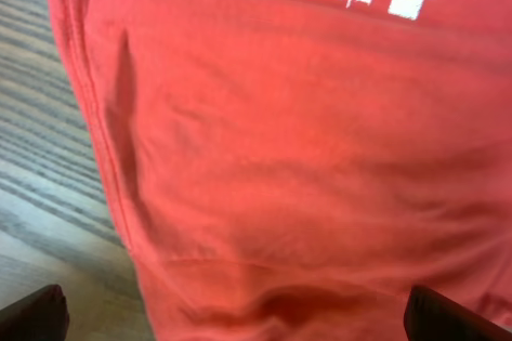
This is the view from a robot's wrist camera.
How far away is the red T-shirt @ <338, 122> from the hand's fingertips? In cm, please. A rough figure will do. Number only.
13
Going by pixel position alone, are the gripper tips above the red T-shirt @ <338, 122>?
no
